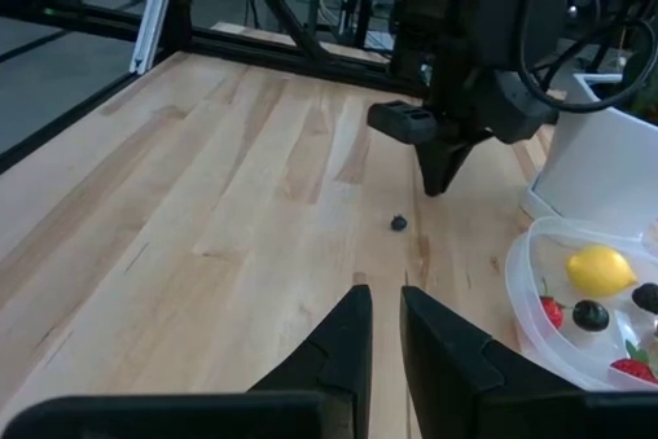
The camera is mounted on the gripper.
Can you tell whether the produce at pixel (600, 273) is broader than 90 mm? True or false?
False
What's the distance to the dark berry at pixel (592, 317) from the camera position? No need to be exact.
320 mm
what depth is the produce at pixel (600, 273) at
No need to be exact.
352 mm
